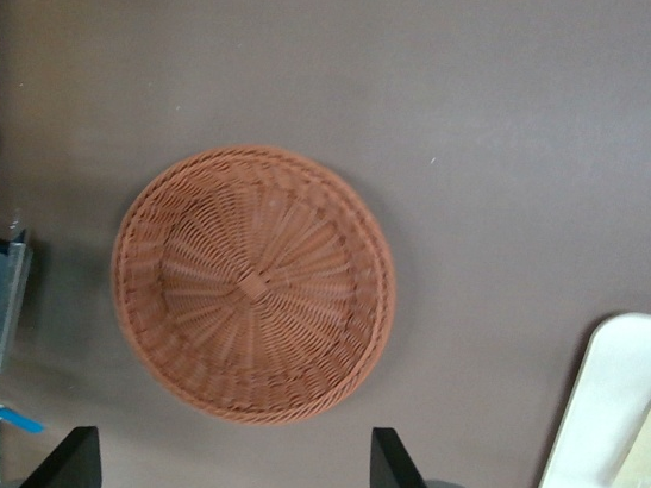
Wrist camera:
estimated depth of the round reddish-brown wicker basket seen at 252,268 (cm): 50
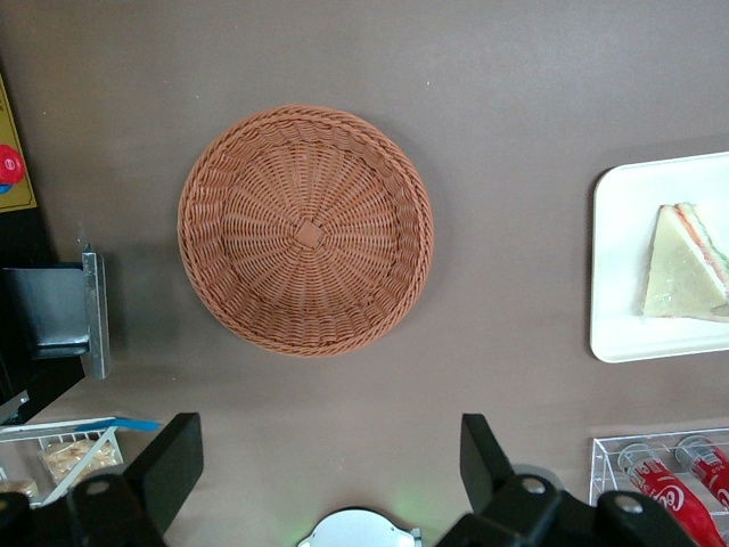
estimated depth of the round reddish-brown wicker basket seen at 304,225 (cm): 54
